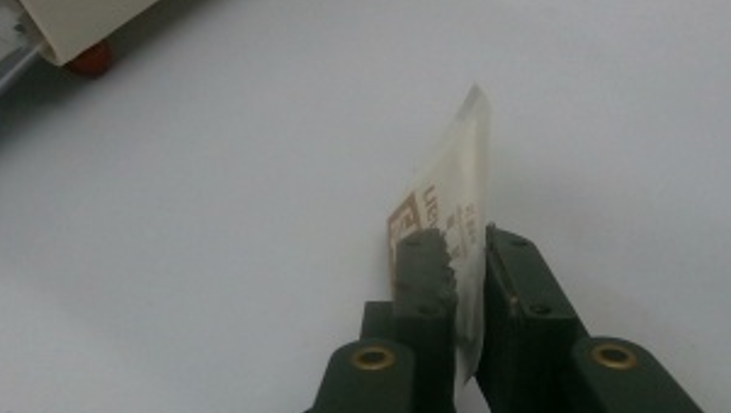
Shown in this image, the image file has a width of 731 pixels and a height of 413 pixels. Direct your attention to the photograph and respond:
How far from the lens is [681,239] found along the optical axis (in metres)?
0.145

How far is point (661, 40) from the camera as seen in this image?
196 millimetres

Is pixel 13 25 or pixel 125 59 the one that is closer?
pixel 13 25

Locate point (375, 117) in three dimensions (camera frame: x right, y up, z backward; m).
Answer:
(0.004, 0.030, -0.182)

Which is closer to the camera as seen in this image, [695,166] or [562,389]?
[562,389]

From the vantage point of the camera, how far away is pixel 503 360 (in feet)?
0.249

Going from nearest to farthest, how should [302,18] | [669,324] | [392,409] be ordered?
[392,409]
[669,324]
[302,18]

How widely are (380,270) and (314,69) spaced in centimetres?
8.8

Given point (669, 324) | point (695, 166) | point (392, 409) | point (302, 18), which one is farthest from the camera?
point (302, 18)

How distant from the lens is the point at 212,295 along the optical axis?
14.7cm

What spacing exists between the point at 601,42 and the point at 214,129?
0.477ft

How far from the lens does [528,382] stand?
0.237 ft

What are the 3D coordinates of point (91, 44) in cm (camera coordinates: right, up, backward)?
(-9.1, 5.4, -18.7)

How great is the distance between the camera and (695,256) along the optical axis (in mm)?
141

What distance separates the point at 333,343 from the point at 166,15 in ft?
0.520

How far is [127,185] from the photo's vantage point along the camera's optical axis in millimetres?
172

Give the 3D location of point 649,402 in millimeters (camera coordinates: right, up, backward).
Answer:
(33, -23, -58)

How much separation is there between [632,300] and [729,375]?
1.13 inches

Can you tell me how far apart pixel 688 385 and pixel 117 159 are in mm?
180

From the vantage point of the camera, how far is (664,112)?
174 mm

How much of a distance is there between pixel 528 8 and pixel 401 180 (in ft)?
0.334

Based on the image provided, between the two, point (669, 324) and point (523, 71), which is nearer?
point (669, 324)

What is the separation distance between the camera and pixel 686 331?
0.423 feet
